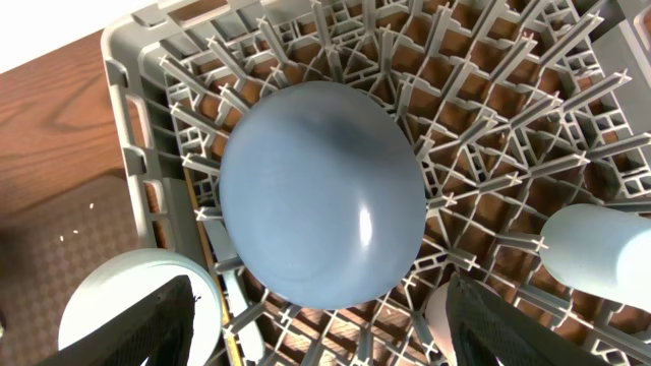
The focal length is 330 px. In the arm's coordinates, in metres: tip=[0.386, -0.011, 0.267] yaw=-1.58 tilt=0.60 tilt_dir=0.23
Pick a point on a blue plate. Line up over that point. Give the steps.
Blue plate: pixel (320, 193)
Where the gripper would land: (354, 261)
Error right in the image ≈ -0.021 m
Error up in the image ≈ 0.047 m
Image right, in the arm's axes = (cos(yaw), sin(yaw)) = (cos(-1.58), sin(-1.58)) = (-0.009, -1.000)
Image up, in the arm's axes = (-sin(yaw), cos(yaw)) = (1.000, -0.009)
Move = error right * image right + error up * image up = -0.021 * (-0.009, -1.000) + 0.047 * (1.000, -0.009) = (0.047, 0.021) m
Goal = tip + move = (0.386, -0.011) + (0.047, 0.021) = (0.433, 0.010) m
Length of the move = sqrt(0.047^2 + 0.021^2) = 0.051 m
Lined up already (within 0.02 m)? 0.051 >= 0.02, so no
